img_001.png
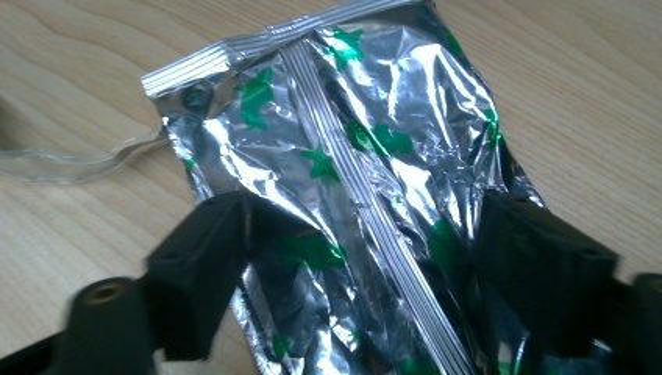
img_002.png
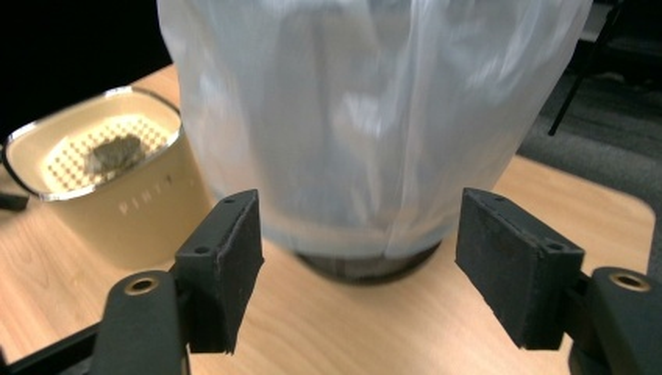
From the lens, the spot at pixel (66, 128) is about 344 mm away.
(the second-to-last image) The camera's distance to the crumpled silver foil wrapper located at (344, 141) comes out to 90 mm.
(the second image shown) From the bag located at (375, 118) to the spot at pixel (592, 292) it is 105 mm.
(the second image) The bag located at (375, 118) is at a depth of 150 mm.
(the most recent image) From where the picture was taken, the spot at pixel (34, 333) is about 316 mm away.
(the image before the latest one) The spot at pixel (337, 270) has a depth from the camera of 83 mm.
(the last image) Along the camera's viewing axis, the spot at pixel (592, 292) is 63 mm out.
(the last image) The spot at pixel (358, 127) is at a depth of 155 mm.
